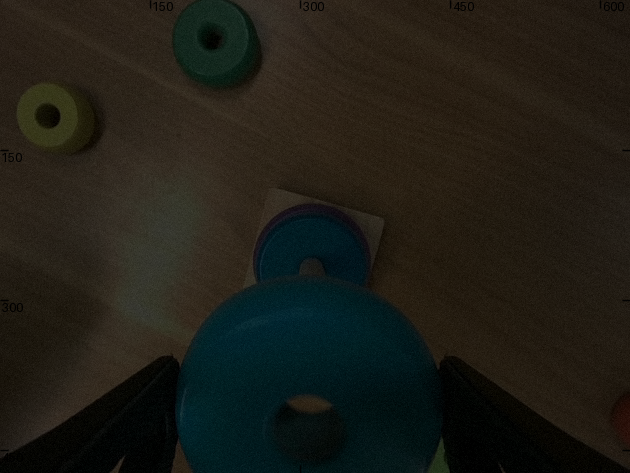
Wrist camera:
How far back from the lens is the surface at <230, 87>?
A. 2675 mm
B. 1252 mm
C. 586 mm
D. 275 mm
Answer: D
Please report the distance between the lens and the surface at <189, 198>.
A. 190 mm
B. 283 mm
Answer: B
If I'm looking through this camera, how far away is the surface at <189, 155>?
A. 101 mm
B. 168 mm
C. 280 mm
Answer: C
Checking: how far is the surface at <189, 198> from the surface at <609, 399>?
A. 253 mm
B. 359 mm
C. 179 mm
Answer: B
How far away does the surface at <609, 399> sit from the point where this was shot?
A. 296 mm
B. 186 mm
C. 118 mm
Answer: A
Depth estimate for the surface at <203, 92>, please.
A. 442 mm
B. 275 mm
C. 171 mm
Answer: B
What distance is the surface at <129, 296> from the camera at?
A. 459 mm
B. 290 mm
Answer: B
